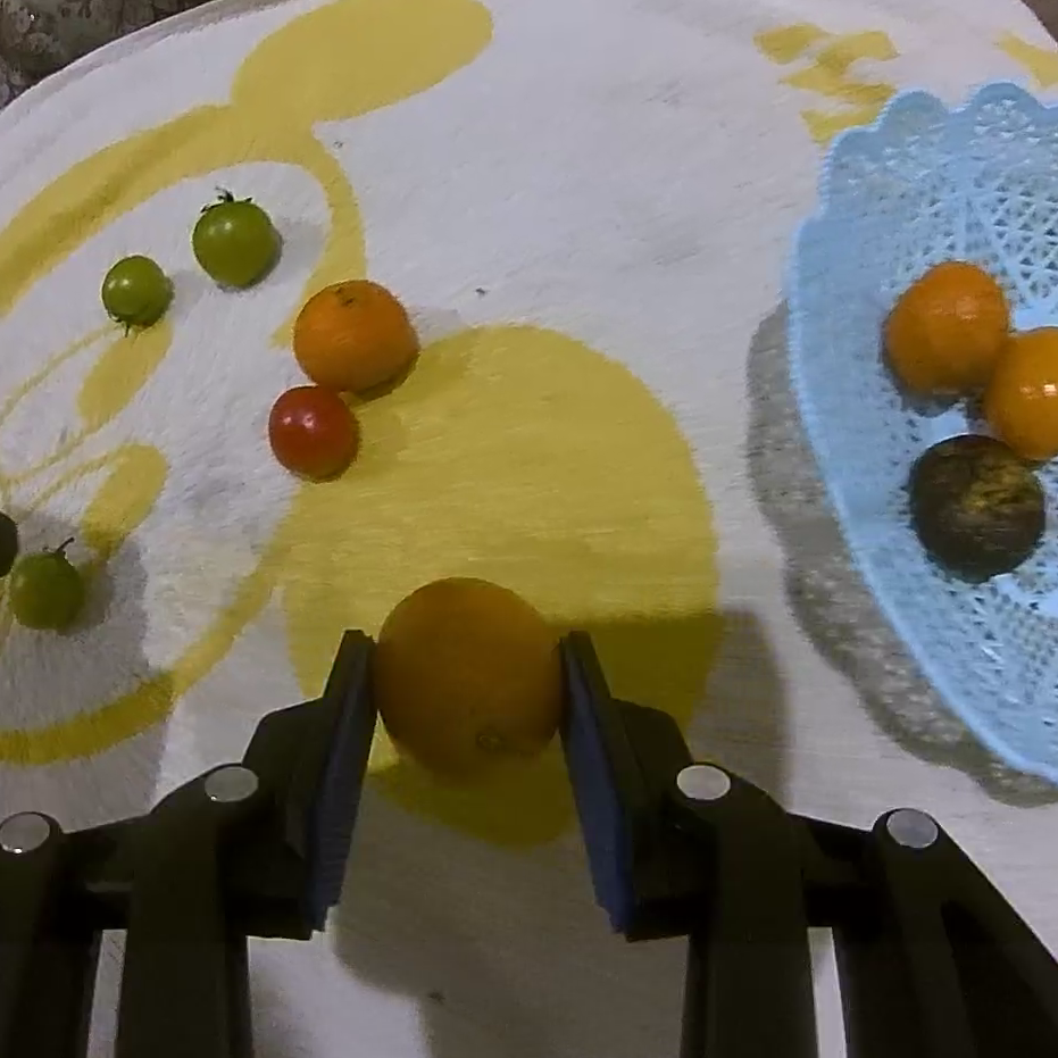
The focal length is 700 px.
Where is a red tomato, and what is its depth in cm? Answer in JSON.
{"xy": [313, 434], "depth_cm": 21.4}
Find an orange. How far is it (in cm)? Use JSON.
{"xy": [951, 321], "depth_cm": 14.8}
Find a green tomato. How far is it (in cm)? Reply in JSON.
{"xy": [238, 239], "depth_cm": 25.4}
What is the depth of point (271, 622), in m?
0.215
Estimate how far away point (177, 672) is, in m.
0.217
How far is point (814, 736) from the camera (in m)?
0.157
